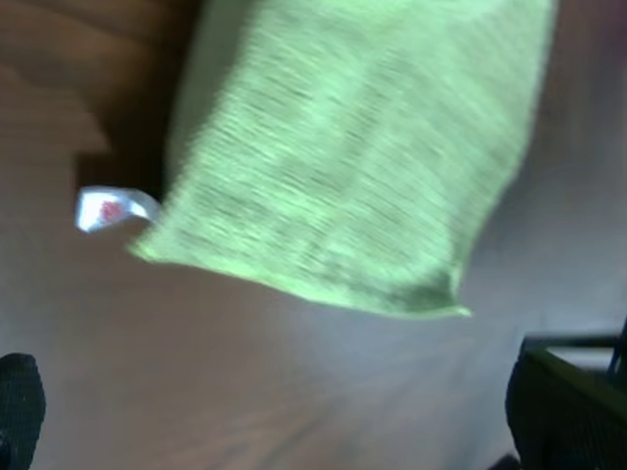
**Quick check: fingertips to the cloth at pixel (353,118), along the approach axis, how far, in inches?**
Around 6.9 inches forward.

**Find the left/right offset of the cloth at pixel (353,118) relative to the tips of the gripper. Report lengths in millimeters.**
44 millimeters right to line up with the cloth at pixel (353,118).

